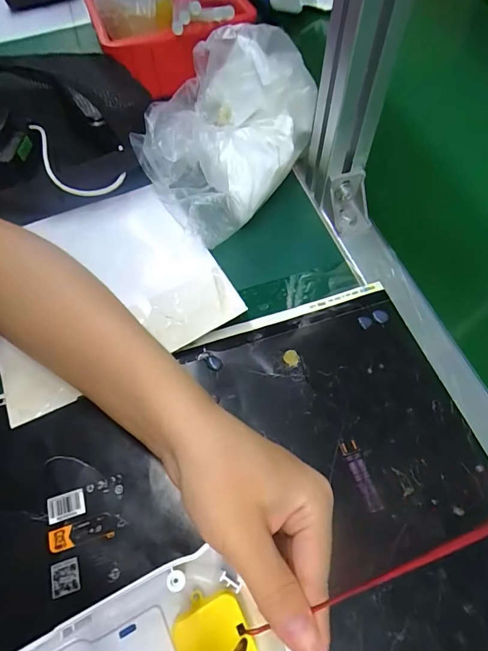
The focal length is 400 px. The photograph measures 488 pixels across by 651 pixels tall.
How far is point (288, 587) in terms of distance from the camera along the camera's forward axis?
18.9 cm

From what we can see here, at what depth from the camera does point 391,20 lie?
0.26 metres

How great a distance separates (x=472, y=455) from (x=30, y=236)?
34.7 centimetres

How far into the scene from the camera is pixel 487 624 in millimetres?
232

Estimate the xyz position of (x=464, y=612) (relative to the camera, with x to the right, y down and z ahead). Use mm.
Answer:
(130, 169, 235)

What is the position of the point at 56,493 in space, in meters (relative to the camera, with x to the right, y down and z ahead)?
(-0.127, 0.114, 0.270)

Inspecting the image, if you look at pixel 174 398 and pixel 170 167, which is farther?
pixel 170 167

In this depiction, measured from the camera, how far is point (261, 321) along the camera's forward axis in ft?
1.10

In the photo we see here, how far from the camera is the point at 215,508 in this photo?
0.20 meters

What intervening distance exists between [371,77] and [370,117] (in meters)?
0.03

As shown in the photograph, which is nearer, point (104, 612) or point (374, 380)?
point (104, 612)

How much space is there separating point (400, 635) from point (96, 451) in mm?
222

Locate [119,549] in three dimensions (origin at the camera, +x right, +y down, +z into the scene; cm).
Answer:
(-8.0, 14.3, 25.4)

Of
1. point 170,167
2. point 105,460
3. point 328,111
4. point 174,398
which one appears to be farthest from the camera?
point 170,167

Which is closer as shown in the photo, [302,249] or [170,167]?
[170,167]

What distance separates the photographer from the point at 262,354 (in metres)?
0.32

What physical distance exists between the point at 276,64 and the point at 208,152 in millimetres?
116

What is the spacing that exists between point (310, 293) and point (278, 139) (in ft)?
0.48

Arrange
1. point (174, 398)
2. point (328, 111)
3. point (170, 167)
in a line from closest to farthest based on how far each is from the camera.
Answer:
point (174, 398) < point (328, 111) < point (170, 167)

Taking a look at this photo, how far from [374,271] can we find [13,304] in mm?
290

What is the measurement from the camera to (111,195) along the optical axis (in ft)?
1.32

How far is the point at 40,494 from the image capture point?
0.27m

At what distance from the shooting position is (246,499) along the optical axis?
0.20 meters
